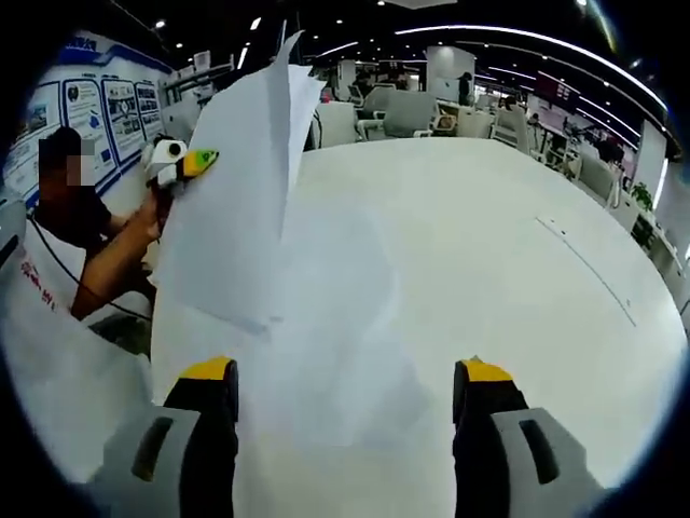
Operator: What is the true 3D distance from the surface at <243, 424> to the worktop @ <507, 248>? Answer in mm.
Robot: Somewhere around 329 millimeters.
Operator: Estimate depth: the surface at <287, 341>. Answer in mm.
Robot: It's about 167 millimeters away.
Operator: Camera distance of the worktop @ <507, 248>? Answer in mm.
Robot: About 236 millimeters.
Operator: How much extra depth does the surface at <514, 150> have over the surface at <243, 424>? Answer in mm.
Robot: 548 millimeters behind.
